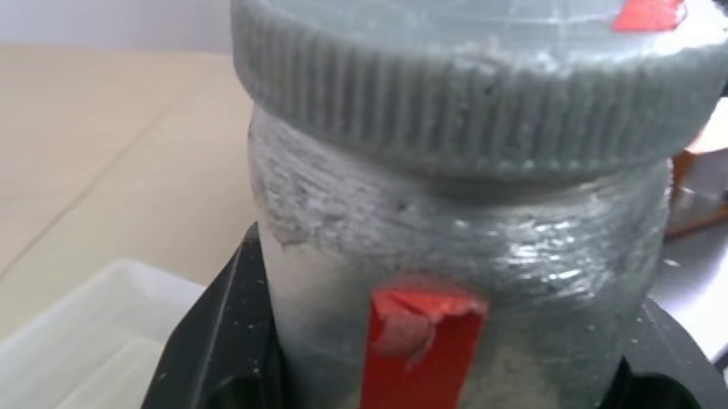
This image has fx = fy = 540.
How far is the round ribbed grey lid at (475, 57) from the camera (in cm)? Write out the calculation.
Real span ≈ 4.9 cm
Edge pixels: (233, 37), (724, 78)
Span in pixels = √((724 - 233)² + (78 - 37)²) = 493 px
Depth = focal length · real span / span in pixels = 540 · 4.9 / 493 = 5.4 cm
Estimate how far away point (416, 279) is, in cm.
5.4
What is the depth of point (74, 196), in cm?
40.7
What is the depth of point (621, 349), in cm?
6.0
